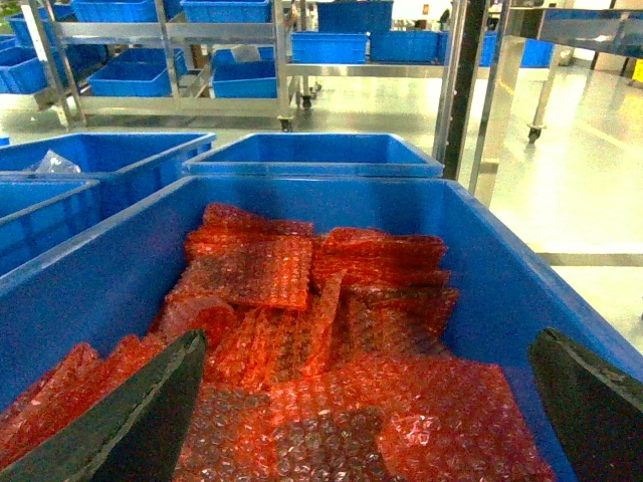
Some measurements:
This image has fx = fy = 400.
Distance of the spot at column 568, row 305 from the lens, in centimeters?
22.6 cm

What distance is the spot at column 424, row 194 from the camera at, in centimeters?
51.9 cm

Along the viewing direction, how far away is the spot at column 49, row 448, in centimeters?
6.2 cm

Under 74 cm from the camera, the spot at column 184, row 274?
Yes

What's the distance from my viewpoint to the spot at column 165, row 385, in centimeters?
7.8 cm

